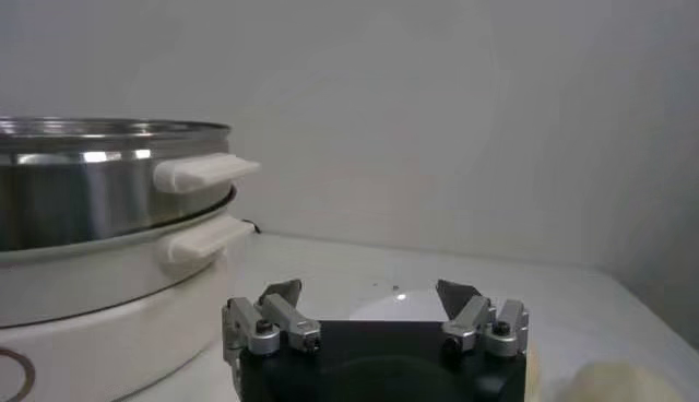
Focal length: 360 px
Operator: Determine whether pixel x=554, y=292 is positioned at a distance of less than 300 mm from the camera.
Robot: no
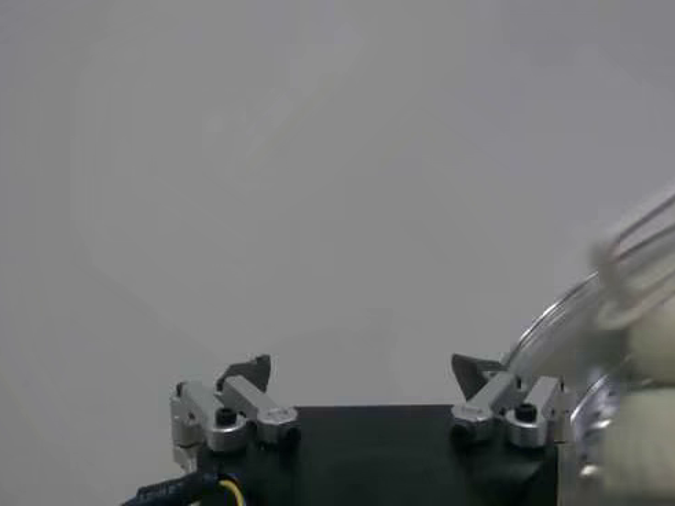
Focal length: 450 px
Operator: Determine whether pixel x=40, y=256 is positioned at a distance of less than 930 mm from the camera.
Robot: yes
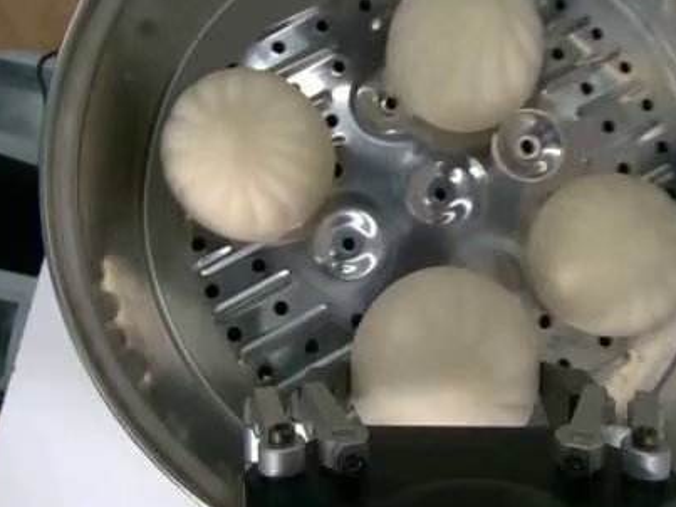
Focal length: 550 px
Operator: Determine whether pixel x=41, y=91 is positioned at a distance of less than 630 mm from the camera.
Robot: no
